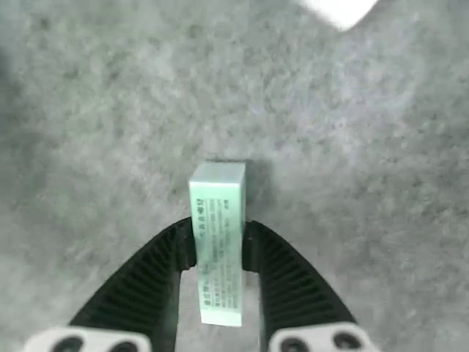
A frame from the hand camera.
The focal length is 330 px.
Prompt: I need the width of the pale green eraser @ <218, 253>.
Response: 1.6 cm

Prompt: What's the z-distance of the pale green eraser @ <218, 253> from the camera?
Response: 11.2 cm

